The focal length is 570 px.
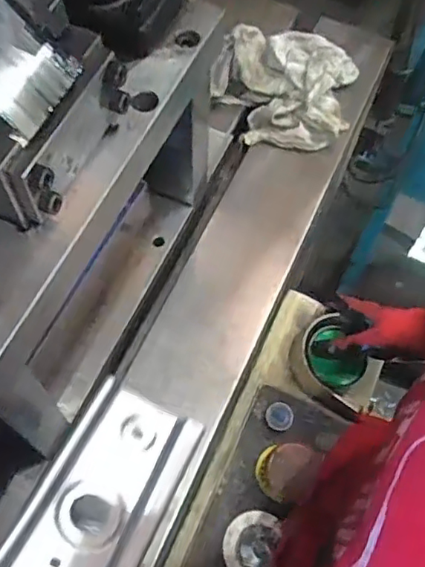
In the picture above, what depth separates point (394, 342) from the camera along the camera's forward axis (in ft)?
1.784

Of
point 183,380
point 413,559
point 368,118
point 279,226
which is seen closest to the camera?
point 413,559

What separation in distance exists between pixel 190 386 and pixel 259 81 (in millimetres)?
405

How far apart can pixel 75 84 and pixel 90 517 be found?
0.947 ft

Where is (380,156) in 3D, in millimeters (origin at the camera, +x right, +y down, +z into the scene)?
(270, -200, 948)

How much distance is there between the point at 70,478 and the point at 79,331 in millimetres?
235

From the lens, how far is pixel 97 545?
0.342 metres

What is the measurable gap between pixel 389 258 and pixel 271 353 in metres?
1.102

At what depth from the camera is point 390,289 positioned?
1.618 meters

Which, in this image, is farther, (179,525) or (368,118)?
(368,118)

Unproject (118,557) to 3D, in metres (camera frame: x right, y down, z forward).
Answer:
(-0.059, 0.173, 0.344)

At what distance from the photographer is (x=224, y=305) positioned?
65.6 cm

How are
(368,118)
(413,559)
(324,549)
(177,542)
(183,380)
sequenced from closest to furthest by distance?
(413,559)
(324,549)
(177,542)
(183,380)
(368,118)

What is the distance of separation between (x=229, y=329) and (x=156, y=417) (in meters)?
0.265

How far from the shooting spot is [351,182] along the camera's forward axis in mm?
966

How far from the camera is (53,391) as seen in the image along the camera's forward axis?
0.537 meters

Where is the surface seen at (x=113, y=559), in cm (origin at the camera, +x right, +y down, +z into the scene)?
(-6.2, 17.3, 34.2)

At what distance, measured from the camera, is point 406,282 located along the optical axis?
5.268ft

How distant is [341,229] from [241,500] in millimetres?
1139

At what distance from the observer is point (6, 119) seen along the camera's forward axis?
37.1cm

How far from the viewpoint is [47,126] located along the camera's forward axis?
39.4 centimetres

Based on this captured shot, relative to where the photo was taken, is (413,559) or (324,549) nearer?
(413,559)

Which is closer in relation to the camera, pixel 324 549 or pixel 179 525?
pixel 324 549
